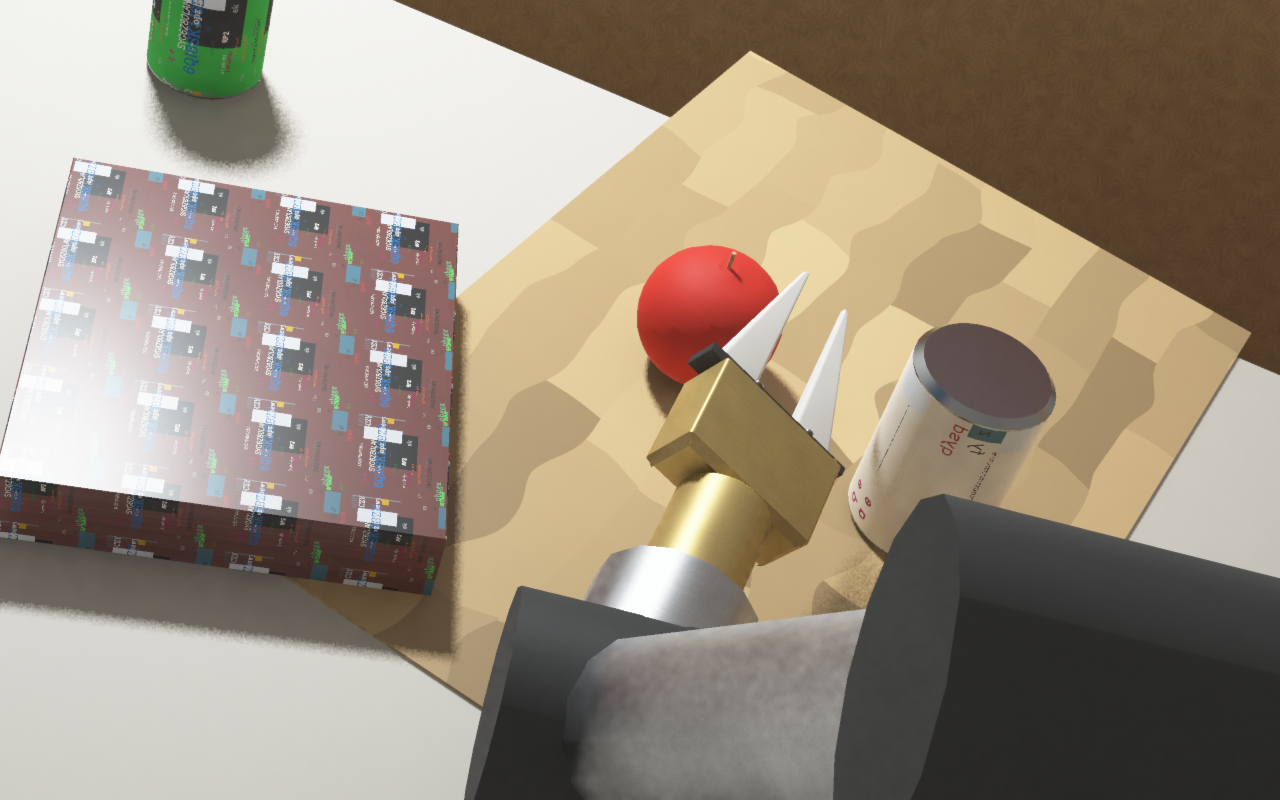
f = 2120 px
Prompt: What's the depth to the box located at (237, 382) (millimeters)?
Response: 1000

Prompt: How far away from the viewer does the surface at (980, 763) sit (millimeters)?
Response: 485

Prompt: Give me the depth of the can located at (952, 427). (Unit: millimeters)
Response: 1018

Prompt: The surface at (130, 422) and the surface at (1150, 538): which one is nearer to the camera?
Response: surface at (130, 422)

Prompt: Camera-to-surface at (888, 413) range (millimeters)?
Response: 1058

